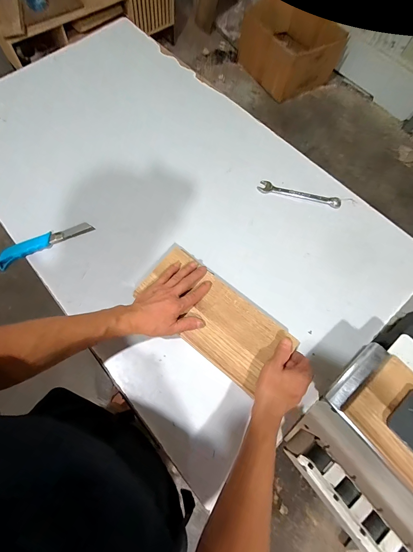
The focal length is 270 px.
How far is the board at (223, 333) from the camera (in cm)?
51.7
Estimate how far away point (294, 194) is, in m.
0.646
